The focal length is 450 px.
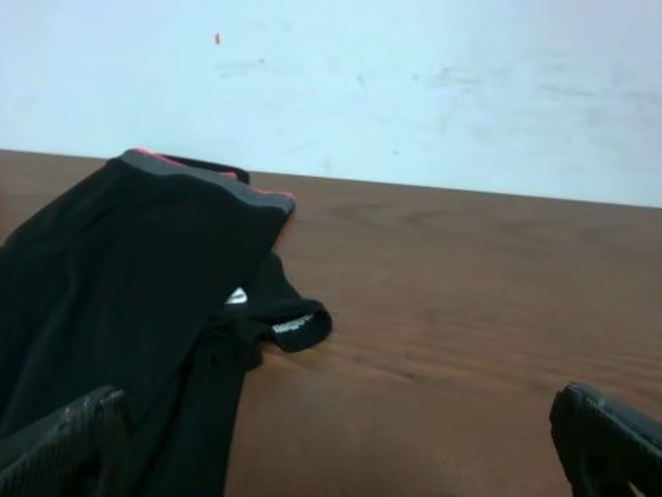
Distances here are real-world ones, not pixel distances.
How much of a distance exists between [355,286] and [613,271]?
0.275 meters

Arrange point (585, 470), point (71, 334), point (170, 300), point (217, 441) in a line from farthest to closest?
point (170, 300), point (71, 334), point (217, 441), point (585, 470)

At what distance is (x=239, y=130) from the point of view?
0.601m

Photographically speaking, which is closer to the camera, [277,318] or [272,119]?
[277,318]

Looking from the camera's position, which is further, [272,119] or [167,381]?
[272,119]

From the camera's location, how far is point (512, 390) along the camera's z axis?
1.030 feet

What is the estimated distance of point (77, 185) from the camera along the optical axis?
481 mm

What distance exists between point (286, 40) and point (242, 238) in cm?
26.2

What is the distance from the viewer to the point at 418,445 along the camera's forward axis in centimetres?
27.3

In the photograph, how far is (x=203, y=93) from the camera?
1.903 feet

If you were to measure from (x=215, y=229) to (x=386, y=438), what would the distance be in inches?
9.96

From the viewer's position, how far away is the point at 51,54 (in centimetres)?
57.5

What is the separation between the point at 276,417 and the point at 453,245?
282mm

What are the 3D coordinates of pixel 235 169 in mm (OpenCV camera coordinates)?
(-125, -104, 592)

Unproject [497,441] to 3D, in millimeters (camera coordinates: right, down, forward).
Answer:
(105, 122, 278)

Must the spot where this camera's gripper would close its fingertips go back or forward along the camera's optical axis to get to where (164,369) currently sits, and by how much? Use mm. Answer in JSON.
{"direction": "forward", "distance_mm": 186}

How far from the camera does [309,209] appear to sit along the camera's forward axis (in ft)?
1.763

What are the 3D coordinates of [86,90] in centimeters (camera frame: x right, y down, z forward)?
(-32.1, -20.7, 59.4)

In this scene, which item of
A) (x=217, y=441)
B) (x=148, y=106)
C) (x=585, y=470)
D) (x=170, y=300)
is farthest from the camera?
(x=148, y=106)

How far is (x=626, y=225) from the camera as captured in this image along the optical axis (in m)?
0.546

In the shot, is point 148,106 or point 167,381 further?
point 148,106

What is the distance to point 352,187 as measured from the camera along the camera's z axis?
1.968ft

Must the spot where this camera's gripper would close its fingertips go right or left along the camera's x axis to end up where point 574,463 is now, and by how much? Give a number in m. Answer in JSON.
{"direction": "right", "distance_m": 0.045}

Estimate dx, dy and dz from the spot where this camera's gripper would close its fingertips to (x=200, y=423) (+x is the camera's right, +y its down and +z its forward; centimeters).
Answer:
(-7.9, 7.0, 17.3)

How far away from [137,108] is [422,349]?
49.2 cm

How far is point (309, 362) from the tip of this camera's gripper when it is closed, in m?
0.239

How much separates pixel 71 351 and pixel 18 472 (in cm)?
25.0
